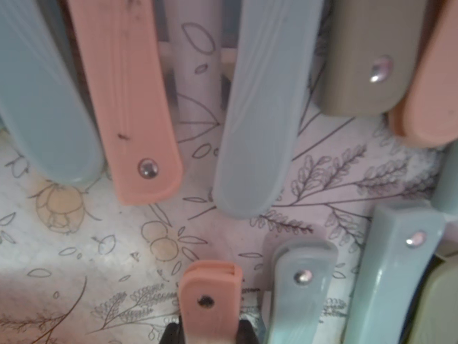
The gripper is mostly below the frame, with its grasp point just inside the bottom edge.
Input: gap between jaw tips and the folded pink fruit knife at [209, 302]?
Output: About 2.1 cm
